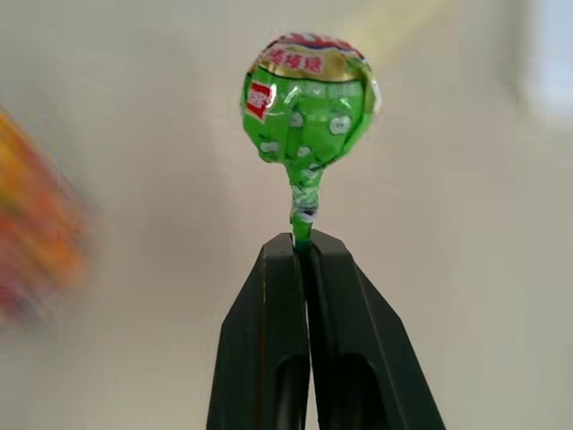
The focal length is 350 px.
1. Work out how far the spot at pixel (310, 270) is from the camera's viewpoint. Report lengths in metres. No need to be exact. Just the number.
0.08
2. Camera-to-green lollipop range in metres? No need to be exact. Just the number.
0.08
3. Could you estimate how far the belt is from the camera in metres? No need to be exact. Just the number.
not found
